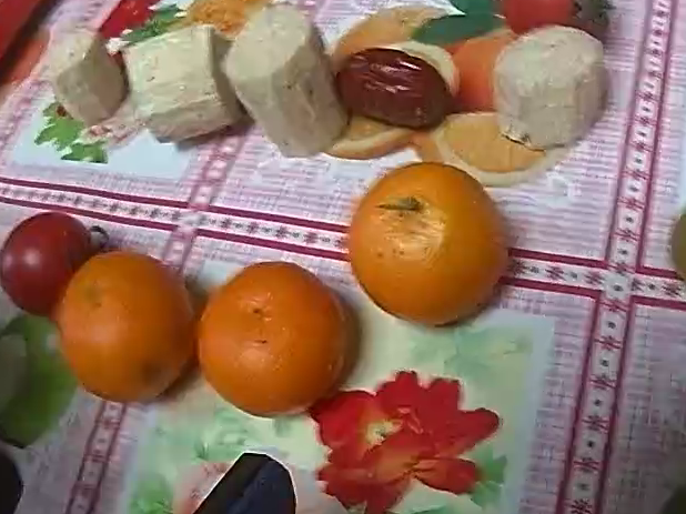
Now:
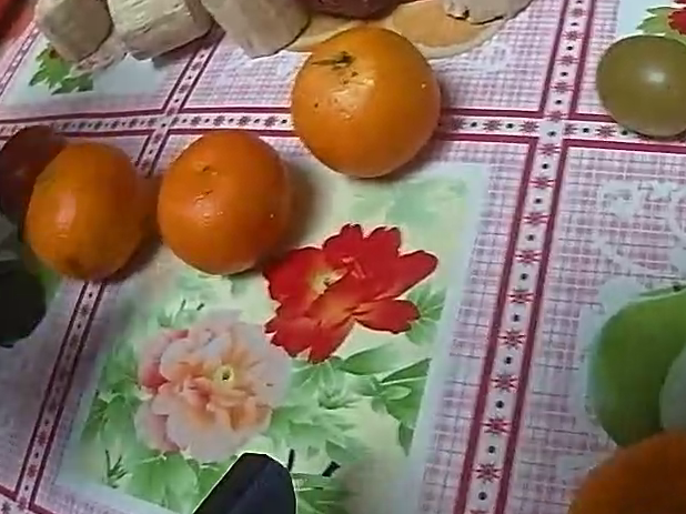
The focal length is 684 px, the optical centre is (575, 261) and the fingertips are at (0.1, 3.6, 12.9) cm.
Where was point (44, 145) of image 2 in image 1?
[65, 237]
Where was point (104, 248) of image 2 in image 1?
[146, 379]
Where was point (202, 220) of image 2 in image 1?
[256, 368]
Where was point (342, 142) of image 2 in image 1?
[405, 293]
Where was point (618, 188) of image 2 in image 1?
[685, 354]
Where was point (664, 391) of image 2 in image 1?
out of view
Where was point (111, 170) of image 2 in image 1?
[145, 288]
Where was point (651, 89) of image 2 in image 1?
out of view
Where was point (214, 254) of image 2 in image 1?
[267, 402]
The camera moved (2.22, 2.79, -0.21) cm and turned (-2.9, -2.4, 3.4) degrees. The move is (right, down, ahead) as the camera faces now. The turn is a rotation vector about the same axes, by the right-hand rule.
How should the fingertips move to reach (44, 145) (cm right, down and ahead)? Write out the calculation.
Same point in image 1: (65, 237)
Lens distortion: too large to triangulate
Estimated depth: about 15.4 cm
Right of the camera: about -15.6 cm
Down from the camera: about -3.4 cm
From the fingertips = (right, down, depth) - fingertips = (-15.6, -3.4, 15.4) - (0.1, 3.6, 12.9) = (-15.7, -7.0, 2.5) cm
Between the fingers? no
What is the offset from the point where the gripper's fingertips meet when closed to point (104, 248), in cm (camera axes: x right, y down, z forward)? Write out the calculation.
Same point in image 1: (146, 379)
Lens distortion: too large to triangulate
Estimated depth: about 14.0 cm
Right of the camera: about -11.7 cm
Down from the camera: about -0.3 cm
From the fingertips = (right, down, depth) - fingertips = (-11.7, -0.3, 14.0) - (0.1, 3.6, 12.9) = (-11.8, -3.9, 1.1) cm
Between the fingers? no
